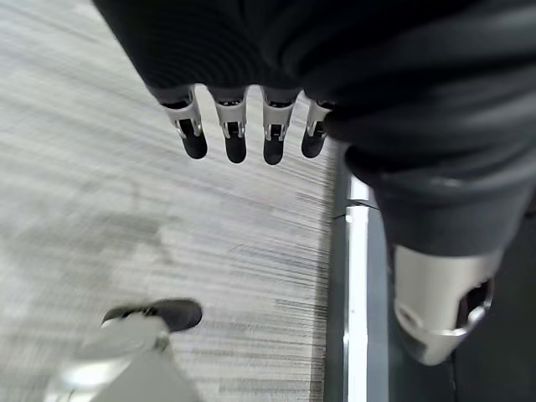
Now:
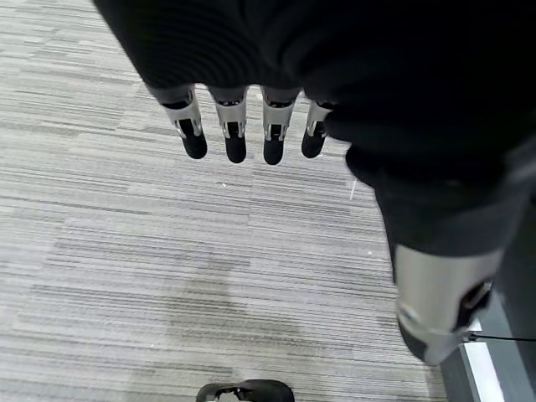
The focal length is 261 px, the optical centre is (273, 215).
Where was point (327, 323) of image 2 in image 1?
[256, 188]
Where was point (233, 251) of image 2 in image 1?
hidden
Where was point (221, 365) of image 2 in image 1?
[160, 200]
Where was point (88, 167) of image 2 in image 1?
out of view
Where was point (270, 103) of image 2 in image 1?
on the gripper
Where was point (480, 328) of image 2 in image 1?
[366, 200]
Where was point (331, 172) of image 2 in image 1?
hidden
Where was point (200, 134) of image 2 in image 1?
on the gripper
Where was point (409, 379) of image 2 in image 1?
[309, 237]
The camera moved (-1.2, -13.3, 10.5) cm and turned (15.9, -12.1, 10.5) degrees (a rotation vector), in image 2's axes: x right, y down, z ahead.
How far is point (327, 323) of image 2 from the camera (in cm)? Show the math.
Match in image 1: (256, 188)
Lens distortion: small
Without the rotation = (256, 188) rotated by (-15.9, 12.1, -10.5) degrees = (314, 259)
Parallax in y = 259 − 323 = -64 px
Pixels from centre = 259 − 215 = 44 px
Depth = (focal length × move down − pixels from centre × move ahead) / parallax = (261 × (-13.3) − 44 × 10.5) / (-64) = (-3471.3 − 462) / (-64) = -3933.3 / (-64) = 61.5 cm
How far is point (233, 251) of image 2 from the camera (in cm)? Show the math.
Match in image 1: hidden, so can't triangulate
Depth by eye ≈ 68.4 cm
